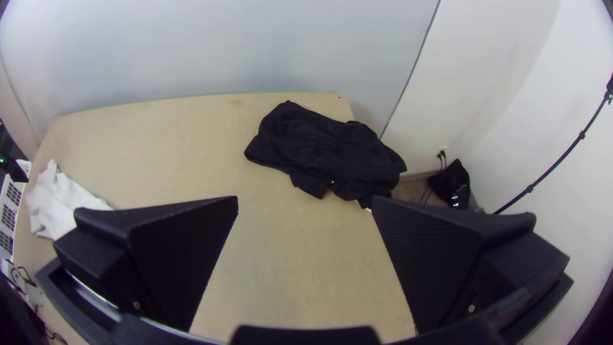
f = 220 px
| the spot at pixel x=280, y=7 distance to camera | 19 in |
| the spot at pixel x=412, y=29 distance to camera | 22 in |
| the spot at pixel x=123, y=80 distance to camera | 20 in |
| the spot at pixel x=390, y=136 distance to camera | 39 in |
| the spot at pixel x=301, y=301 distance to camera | 12 in |
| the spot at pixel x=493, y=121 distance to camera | 42 in |
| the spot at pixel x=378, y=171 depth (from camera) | 15 in |
